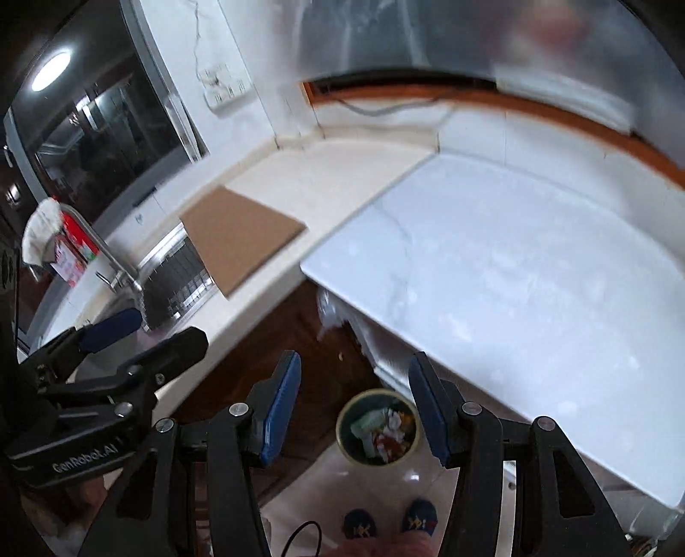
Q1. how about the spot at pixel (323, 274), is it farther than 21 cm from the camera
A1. Yes.

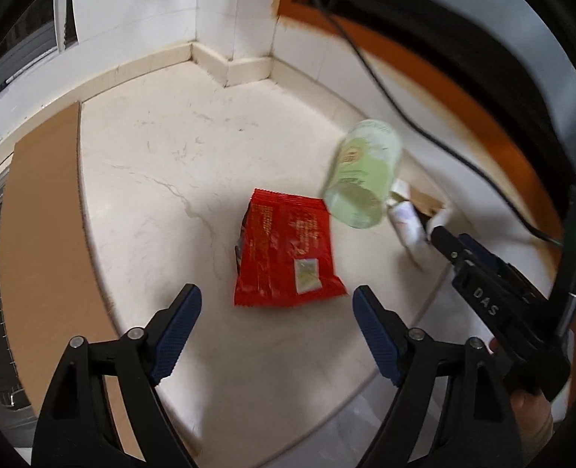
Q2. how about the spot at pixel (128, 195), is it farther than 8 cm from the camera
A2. Yes.

